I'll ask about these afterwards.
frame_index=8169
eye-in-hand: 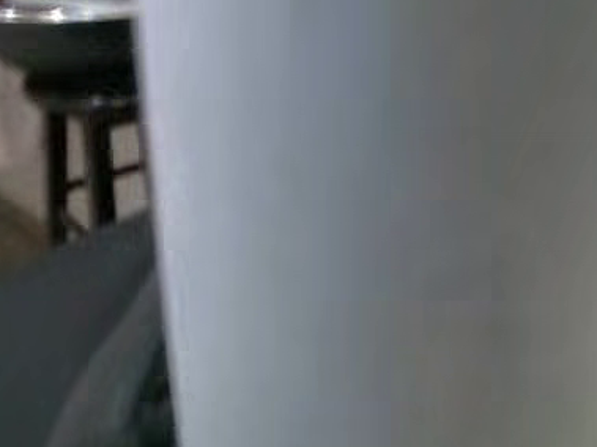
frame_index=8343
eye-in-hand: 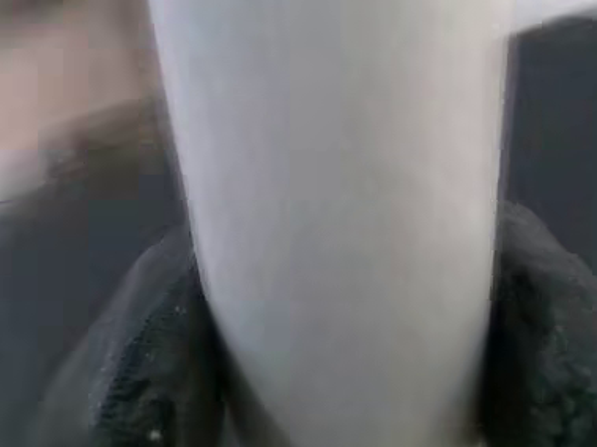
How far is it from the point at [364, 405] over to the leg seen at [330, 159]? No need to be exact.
approx. 3 cm

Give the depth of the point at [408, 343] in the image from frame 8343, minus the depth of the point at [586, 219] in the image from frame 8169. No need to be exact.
2 cm

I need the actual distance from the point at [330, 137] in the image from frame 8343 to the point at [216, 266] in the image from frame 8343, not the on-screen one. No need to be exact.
approx. 2 cm

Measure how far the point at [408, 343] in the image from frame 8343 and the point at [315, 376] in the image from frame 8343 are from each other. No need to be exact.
approx. 1 cm

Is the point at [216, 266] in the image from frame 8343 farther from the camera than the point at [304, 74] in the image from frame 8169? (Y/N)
Y

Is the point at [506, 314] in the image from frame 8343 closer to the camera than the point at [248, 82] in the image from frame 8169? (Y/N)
N

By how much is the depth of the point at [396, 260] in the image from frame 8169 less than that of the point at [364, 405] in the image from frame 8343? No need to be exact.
2 cm

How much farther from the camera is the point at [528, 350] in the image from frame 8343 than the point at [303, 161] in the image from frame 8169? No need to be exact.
2 cm

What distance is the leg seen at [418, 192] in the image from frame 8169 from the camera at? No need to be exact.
approx. 4 cm

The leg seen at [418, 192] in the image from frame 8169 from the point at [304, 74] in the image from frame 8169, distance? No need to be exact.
approx. 1 cm

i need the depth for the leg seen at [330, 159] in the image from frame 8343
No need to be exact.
approx. 6 cm

